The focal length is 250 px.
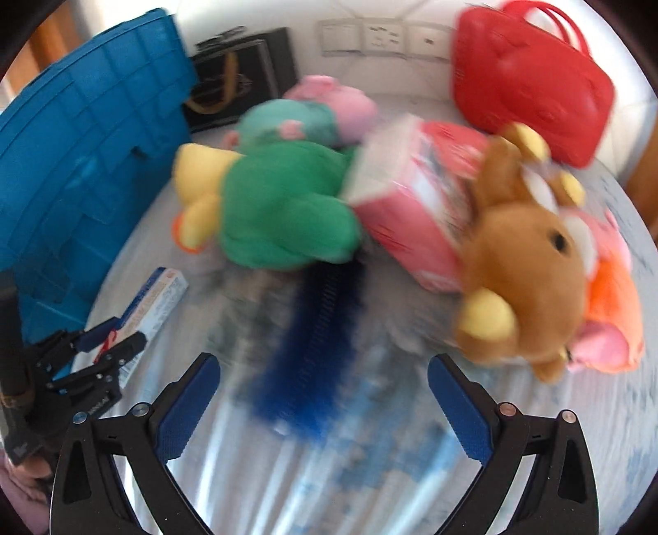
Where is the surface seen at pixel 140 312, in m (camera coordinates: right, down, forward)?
(-0.156, 0.027, 0.169)

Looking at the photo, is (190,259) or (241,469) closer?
(241,469)

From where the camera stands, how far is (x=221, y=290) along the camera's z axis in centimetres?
23.0

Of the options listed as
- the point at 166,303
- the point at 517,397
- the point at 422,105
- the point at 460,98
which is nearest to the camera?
the point at 517,397

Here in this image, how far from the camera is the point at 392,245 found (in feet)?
0.52

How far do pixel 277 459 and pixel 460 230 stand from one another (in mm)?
211

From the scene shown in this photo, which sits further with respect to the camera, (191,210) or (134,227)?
(134,227)

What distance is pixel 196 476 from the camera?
14.9 cm

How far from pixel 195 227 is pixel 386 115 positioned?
36.0cm

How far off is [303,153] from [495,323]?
5.97 inches

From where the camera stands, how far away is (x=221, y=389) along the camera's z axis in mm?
185

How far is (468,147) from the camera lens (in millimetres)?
223

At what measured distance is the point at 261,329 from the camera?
0.21 metres

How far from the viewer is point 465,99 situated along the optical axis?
0.900ft

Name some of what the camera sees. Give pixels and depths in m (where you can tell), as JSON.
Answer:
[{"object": "brown bear", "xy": [531, 263], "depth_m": 0.101}, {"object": "black bag", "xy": [238, 82], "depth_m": 0.316}, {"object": "orange-pink plush", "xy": [612, 312]}, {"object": "fuzzy dark blue brush", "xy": [317, 337], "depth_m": 0.196}, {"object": "red case", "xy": [531, 78]}, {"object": "pink tissue pack", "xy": [411, 206], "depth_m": 0.126}]

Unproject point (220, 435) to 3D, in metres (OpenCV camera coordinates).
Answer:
(-0.087, 0.127, 0.167)

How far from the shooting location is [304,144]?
16.0cm

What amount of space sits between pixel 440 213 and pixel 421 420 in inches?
5.69
